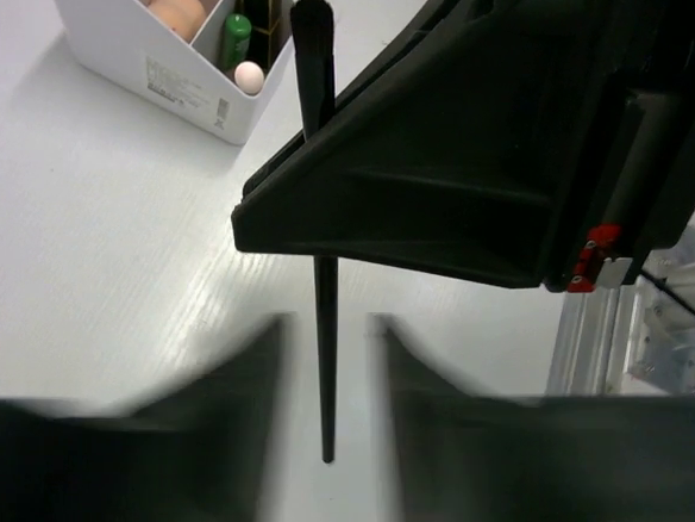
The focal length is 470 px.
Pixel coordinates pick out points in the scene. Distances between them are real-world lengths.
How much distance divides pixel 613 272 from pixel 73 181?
35.1 centimetres

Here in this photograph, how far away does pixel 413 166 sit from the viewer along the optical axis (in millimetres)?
110

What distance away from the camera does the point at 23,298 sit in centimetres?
30.7

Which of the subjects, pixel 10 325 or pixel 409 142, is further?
pixel 10 325

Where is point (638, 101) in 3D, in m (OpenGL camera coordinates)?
(0.055, 0.030, -0.086)

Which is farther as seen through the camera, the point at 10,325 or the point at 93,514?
the point at 10,325

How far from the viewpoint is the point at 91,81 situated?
1.175ft

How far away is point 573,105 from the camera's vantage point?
0.09m

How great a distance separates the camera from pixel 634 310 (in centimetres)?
47.8

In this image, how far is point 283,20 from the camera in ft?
1.18

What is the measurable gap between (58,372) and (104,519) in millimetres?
277

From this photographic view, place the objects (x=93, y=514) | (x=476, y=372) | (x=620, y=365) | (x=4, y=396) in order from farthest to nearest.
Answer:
1. (x=620, y=365)
2. (x=4, y=396)
3. (x=476, y=372)
4. (x=93, y=514)

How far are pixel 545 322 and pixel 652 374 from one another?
5.03 inches

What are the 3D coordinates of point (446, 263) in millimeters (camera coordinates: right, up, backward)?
(26, -1, -120)

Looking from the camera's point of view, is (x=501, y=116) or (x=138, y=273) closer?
(x=501, y=116)

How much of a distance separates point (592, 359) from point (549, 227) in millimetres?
422

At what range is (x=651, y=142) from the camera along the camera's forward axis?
0.09 m

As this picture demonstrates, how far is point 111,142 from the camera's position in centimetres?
35.1

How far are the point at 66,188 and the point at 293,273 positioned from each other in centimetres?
17.4

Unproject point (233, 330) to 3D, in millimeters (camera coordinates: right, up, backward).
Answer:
(-84, -52, -345)

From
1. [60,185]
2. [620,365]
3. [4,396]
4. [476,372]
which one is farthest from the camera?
[620,365]

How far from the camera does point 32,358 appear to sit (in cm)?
30.0

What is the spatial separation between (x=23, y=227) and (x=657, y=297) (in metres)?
0.57
